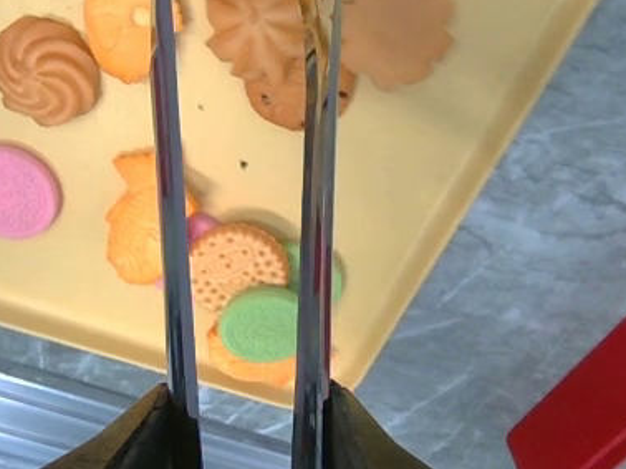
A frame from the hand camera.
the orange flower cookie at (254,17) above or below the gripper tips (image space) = Above.
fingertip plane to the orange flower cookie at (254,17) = 15.4 cm.
